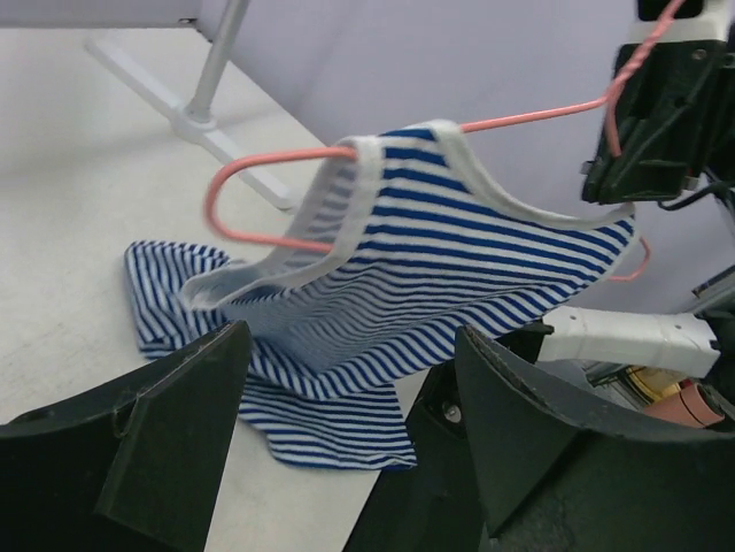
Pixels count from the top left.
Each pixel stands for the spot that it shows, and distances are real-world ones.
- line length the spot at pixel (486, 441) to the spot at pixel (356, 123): 813 mm
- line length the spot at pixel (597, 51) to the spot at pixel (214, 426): 766 mm
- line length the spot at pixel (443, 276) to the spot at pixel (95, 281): 341 mm
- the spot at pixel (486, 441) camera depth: 109 mm
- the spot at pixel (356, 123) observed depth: 848 mm
